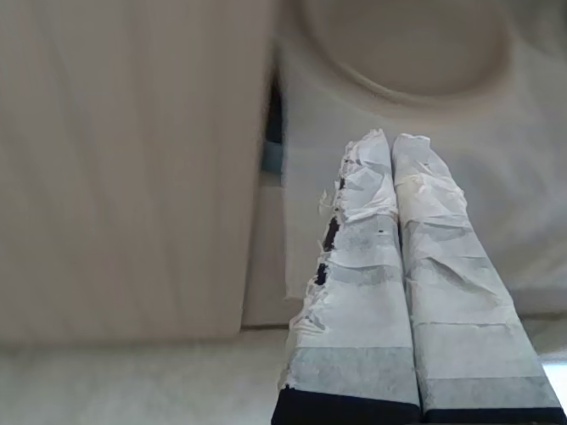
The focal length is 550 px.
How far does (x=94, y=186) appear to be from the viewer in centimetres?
40.2

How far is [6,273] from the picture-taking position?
52.3 centimetres

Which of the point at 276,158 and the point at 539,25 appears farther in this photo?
the point at 539,25

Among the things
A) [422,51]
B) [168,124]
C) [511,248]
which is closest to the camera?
[168,124]

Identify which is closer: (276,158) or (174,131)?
(174,131)

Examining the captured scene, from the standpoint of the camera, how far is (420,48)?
476 mm

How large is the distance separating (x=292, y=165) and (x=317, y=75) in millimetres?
74

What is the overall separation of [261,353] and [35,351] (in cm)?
30.5

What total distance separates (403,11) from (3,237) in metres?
0.39

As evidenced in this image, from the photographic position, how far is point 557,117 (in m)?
0.46

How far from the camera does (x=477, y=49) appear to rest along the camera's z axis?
1.573 ft

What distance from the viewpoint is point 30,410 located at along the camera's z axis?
774 mm

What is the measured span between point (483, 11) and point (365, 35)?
0.12m

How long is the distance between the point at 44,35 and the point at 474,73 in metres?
0.34

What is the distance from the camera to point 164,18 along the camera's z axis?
0.27 metres

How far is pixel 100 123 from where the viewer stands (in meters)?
0.34

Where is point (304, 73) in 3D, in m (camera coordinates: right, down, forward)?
(0.017, -0.110, 0.434)

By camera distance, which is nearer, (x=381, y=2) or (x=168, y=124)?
(x=168, y=124)

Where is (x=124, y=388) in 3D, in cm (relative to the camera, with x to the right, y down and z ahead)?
(-21.3, 23.8, 79.4)

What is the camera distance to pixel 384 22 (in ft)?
1.59

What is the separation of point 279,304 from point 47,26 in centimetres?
48.3

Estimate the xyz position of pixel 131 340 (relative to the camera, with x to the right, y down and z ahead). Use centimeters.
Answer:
(-18.8, 16.1, 73.3)

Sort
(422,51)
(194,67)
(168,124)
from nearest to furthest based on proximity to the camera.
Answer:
(194,67) < (168,124) < (422,51)
